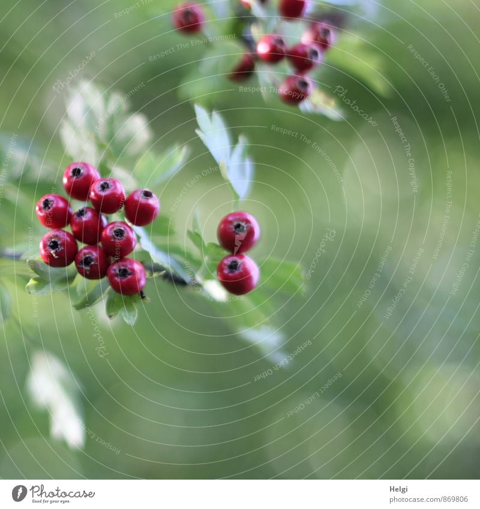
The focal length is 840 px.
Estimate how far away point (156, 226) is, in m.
0.198
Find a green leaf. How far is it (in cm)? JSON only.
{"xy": [225, 153], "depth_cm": 20.7}
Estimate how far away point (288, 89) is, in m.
0.227
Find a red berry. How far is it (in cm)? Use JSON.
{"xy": [238, 232], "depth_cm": 20.1}
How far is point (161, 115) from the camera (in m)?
0.281
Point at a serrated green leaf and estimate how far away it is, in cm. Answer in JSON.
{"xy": [49, 277], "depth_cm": 18.8}
